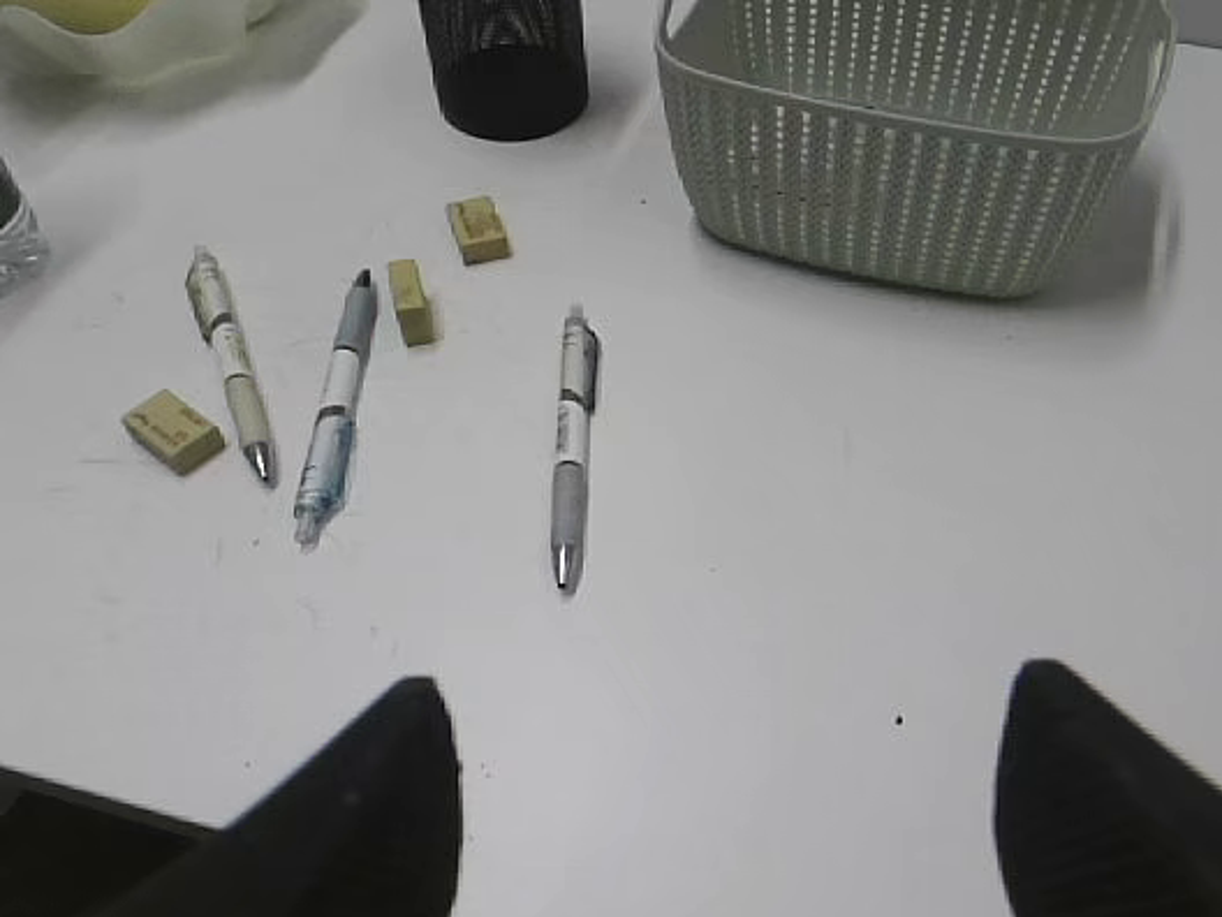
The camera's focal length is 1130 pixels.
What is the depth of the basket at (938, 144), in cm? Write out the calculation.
Physical size: about 18.7 cm
Opposite edges: (674, 148), (1135, 148)
Size in the image = 1135 - 674 = 461 px
Distance from the camera = focal length * physical size / size in the image = 1130 * 18.7 / 461 = 45.8 cm
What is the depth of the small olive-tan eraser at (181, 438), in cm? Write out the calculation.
Physical size: about 3.3 cm
Opposite edges: (141, 406), (207, 458)
Size in the image = sqrt((207 - 141)^2 + (458 - 406)^2) = 84 px
Distance from the camera = focal length * physical size / size in the image = 1130 * 3.3 / 84 = 44.4 cm
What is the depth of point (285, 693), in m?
0.375
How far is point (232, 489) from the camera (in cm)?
42.8
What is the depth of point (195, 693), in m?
0.375
